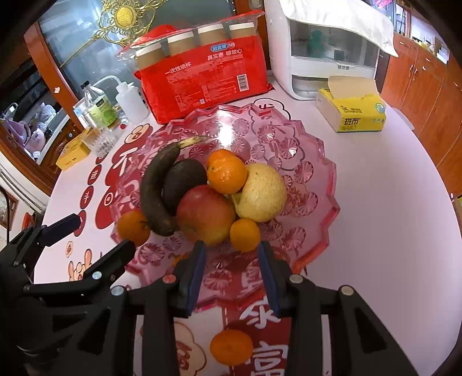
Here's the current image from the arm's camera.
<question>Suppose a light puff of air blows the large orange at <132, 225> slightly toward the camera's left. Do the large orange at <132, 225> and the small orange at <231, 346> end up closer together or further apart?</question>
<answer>Further apart.</answer>
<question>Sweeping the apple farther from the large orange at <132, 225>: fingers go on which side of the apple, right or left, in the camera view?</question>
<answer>Left.</answer>
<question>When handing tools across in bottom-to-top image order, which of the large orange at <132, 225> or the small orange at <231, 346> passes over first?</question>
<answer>The small orange.</answer>
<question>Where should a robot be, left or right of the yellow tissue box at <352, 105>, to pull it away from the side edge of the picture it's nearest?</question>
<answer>Left.</answer>
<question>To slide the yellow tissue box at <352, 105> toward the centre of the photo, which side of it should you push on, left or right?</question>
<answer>Right.</answer>
